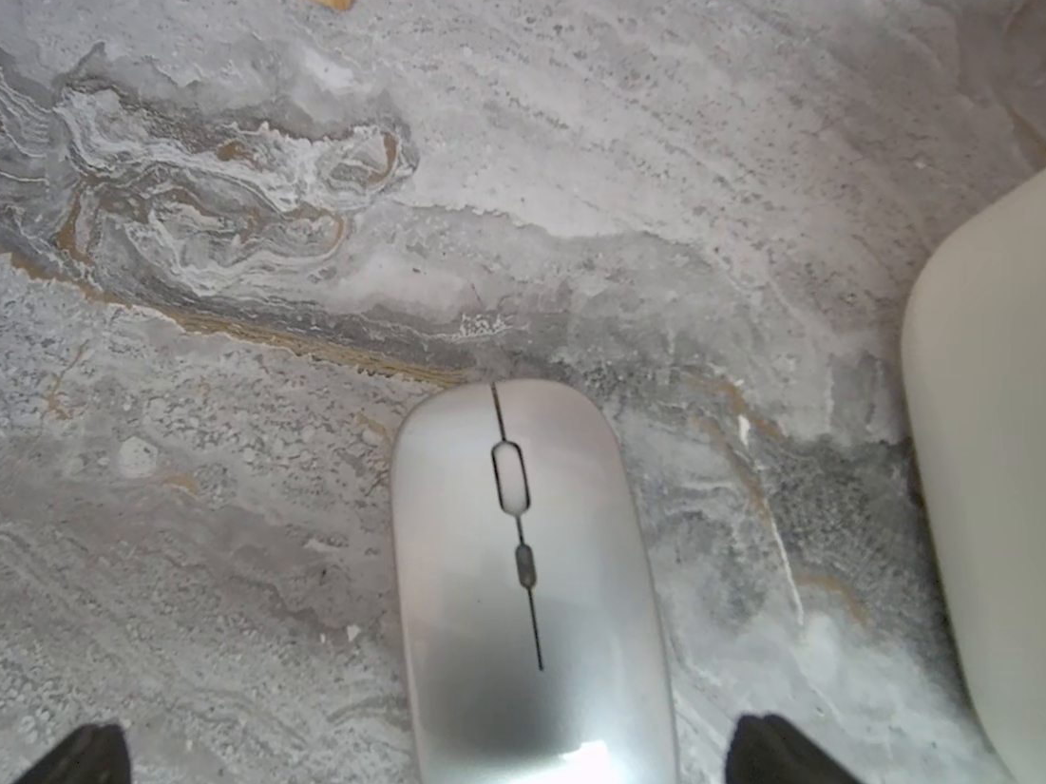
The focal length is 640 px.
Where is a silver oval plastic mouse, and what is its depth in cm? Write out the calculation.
Position in the image: (530, 614)
Edge pixels: (407, 663), (659, 630)
Apparent span = √((659 - 407)² + (663 - 630)²) = 254 px
True span ≈ 5.4 cm
Depth = focal length × true span / apparent span = 640 × 5.4 / 254 = 13.6 cm
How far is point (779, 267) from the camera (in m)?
0.17
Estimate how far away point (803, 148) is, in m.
0.18
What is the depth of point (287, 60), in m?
0.18
